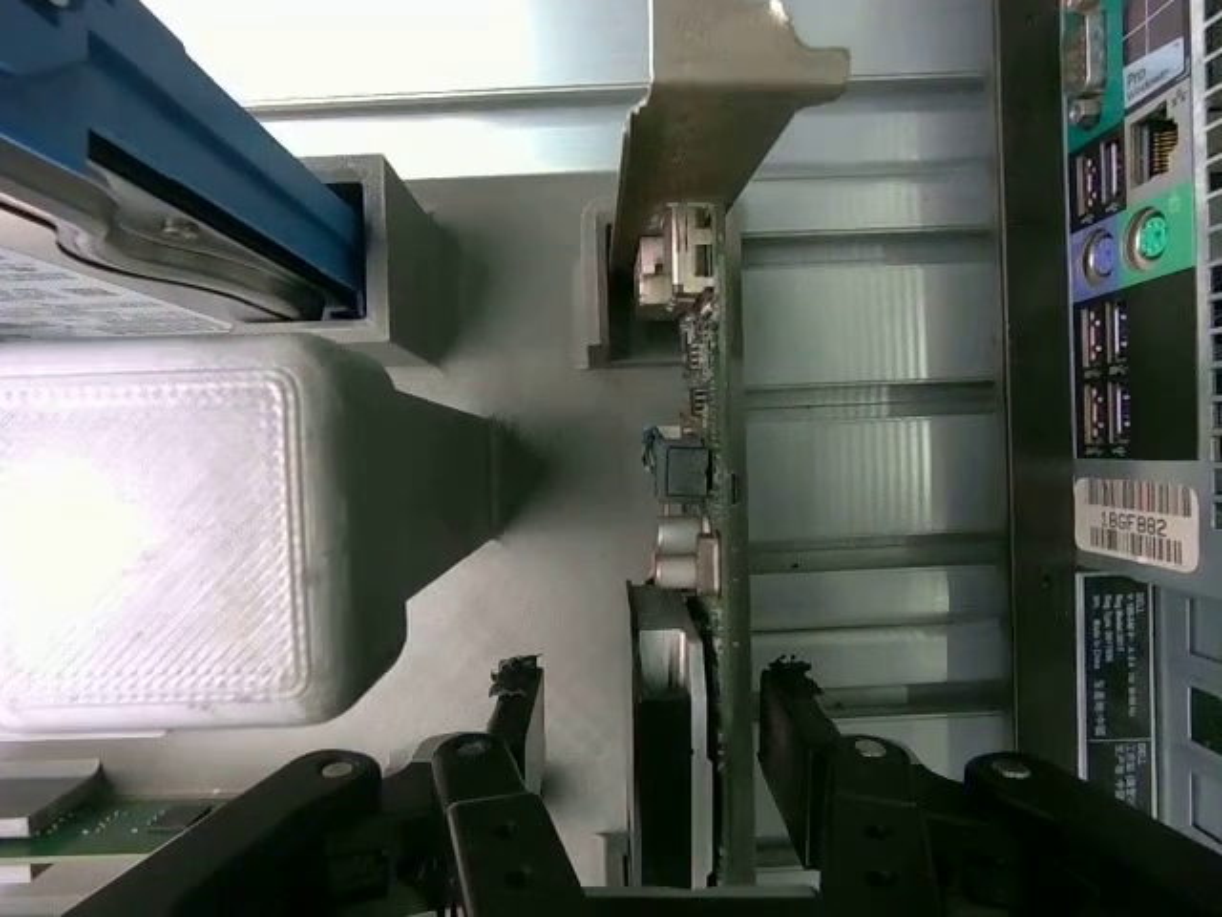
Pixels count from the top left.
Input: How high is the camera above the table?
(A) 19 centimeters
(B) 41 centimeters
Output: (A)
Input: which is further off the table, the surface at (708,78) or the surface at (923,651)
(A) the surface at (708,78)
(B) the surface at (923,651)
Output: (A)
